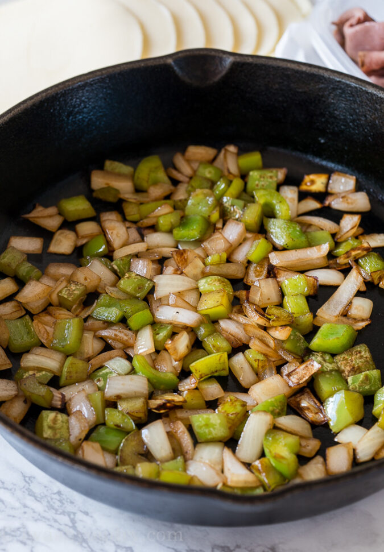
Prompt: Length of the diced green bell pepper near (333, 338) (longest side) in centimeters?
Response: 2.4 cm

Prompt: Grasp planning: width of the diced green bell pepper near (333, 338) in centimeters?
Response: 1.5 cm

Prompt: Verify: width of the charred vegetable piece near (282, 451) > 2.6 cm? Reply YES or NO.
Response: NO

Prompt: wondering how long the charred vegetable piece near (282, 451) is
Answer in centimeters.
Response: 2.3 cm

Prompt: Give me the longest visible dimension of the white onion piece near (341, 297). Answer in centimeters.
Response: 3.0 cm

